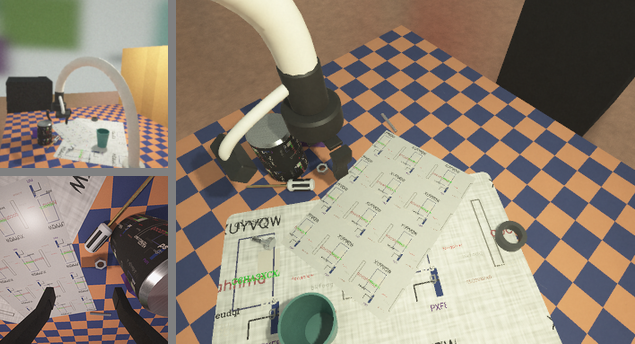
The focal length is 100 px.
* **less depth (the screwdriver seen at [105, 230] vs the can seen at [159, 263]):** the can
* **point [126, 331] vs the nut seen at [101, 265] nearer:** the nut seen at [101, 265]
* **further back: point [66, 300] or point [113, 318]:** point [113, 318]
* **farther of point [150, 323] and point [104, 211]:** point [150, 323]
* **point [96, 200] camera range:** 134 mm
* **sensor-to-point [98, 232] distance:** 137 mm
